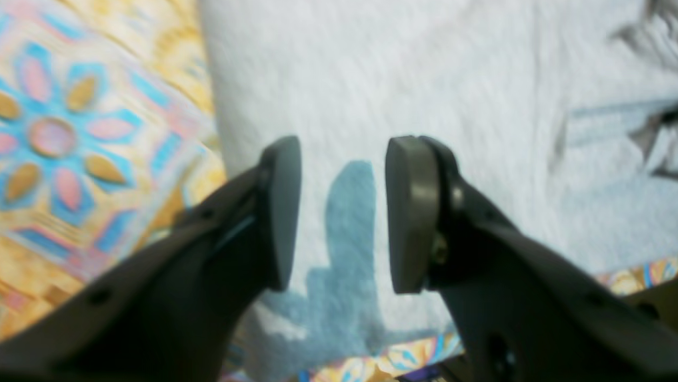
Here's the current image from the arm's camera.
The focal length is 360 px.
depth from camera for the spot at (x=575, y=243)
I need it in cm.
=> 21.7 cm
The spot at (x=599, y=128) nearer to the lens than the spot at (x=55, y=125)?
=> No
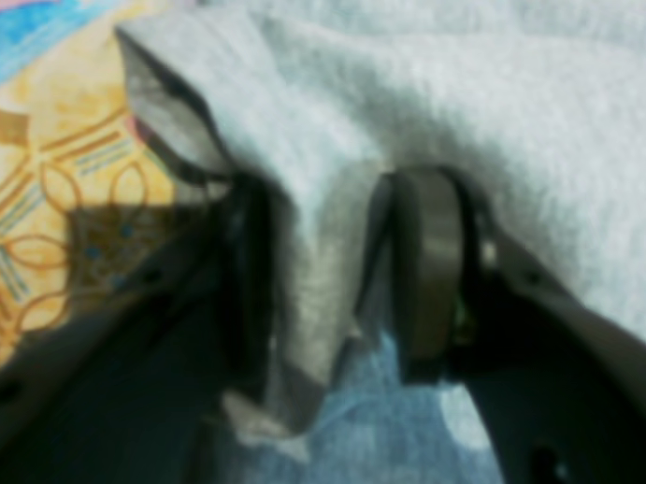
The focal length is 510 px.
depth from camera for the spot at (x=221, y=20)
I need it in cm.
=> 10.6 cm
The spot at (x=220, y=254) nearer to the lens than the spot at (x=68, y=226)?
=> Yes
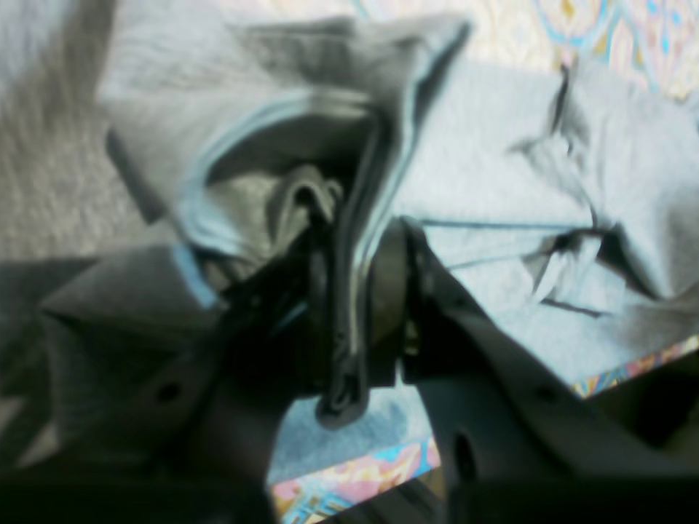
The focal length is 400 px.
depth from camera for the spot at (x=558, y=152)
I need it in cm.
=> 23.2 cm
The spot at (x=464, y=145) nearer to the lens than the spot at (x=20, y=435)?
=> No
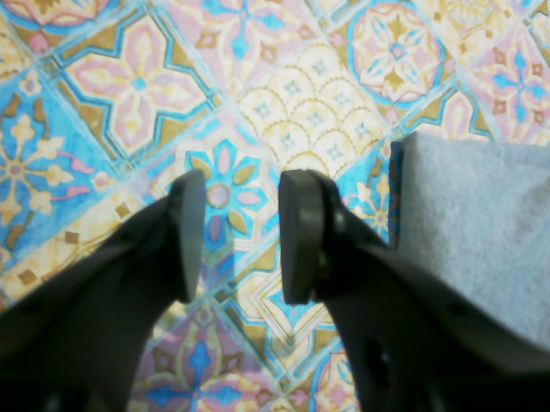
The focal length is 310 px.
depth from camera for the spot at (x=110, y=230)
I need it in cm.
=> 19.0 cm
The spot at (x=94, y=332) nearer to the lens than the spot at (x=421, y=243)?
=> Yes
